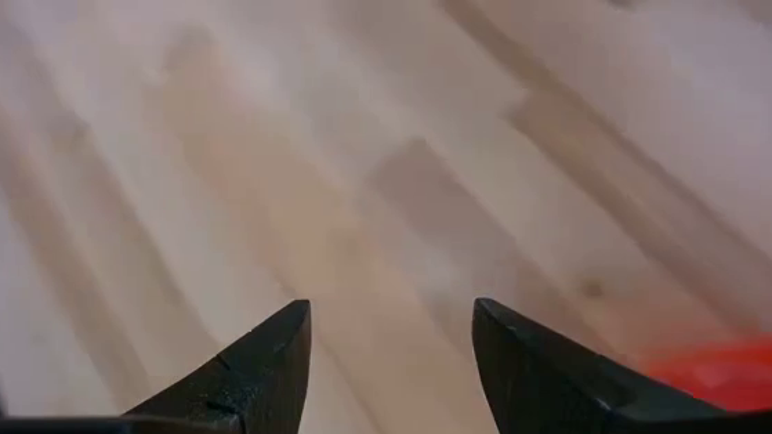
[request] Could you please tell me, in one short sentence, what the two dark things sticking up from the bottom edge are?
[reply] They are the fingers of a gripper.
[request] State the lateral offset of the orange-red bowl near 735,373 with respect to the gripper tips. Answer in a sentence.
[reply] The TCP must translate sideways to align with the orange-red bowl near 735,373, by 11.9 centimeters to the right.
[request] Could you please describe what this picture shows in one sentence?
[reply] A gripper's two black fingers are seen over a pale wooden surface, with part of a shiny, bright red object at the lower right edge.
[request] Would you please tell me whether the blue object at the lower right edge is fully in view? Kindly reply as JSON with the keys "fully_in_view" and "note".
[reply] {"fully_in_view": false, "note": "The object at the lower right edge is red, not blue, and only part of it is in view."}
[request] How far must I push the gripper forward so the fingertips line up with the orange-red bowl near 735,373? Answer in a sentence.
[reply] The orange-red bowl near 735,373 lies ahead of the gripper tips, along the gripper axis, by 3.3 centimeters.
